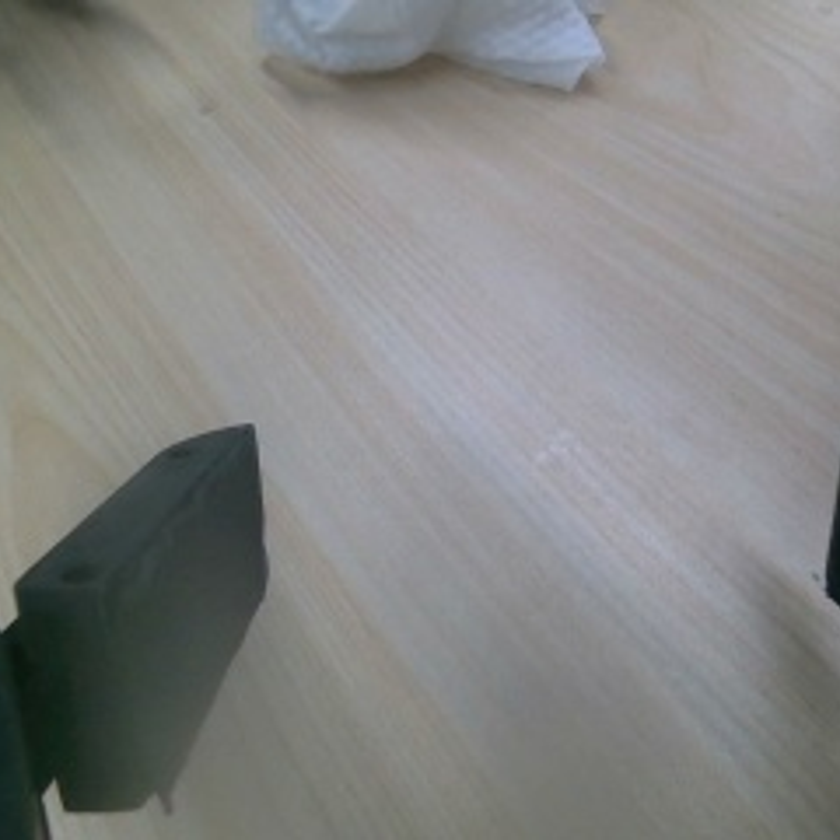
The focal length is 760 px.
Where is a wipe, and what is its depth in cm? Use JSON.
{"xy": [526, 40], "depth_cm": 18.2}
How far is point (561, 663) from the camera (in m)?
0.123
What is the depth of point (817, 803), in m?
0.108
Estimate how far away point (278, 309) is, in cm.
17.0
